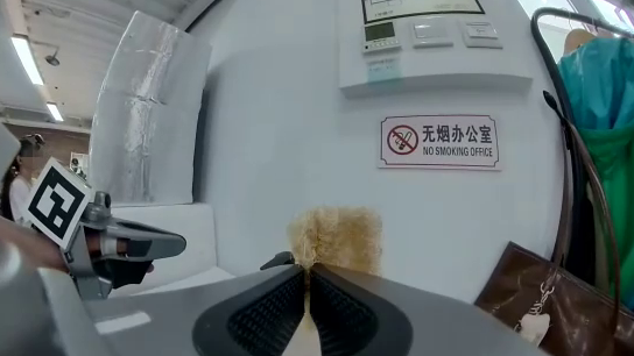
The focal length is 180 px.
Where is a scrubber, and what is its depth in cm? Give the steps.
Pixel: (336, 235)
Endpoints: (286, 233), (380, 242)
Apparent size = sqrt((380 - 286)**2 + (242 - 233)**2) = 94 px
Actual size ~ 6.5 cm
Distance = focal length * actual size / apparent size = 180 * 6.5 / 94 = 12.4 cm
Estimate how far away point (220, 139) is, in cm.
61.8
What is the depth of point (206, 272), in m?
0.526
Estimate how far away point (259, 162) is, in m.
0.519
